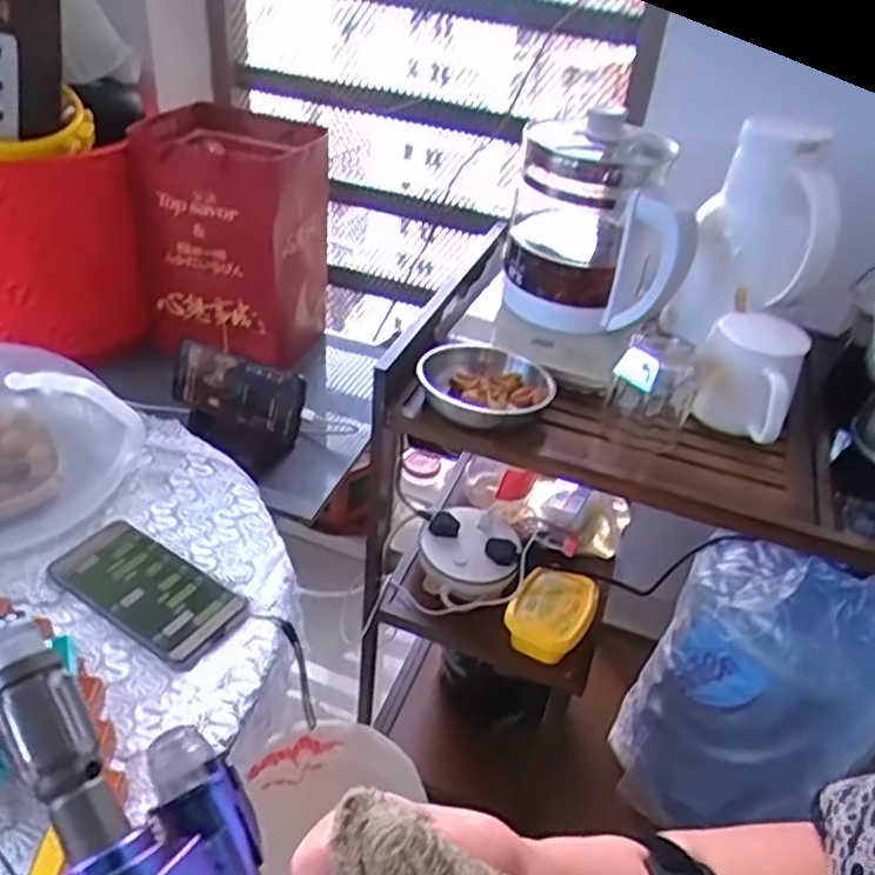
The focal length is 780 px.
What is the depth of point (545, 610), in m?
0.788
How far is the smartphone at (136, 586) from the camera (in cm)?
59.8
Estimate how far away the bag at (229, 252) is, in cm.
88.7
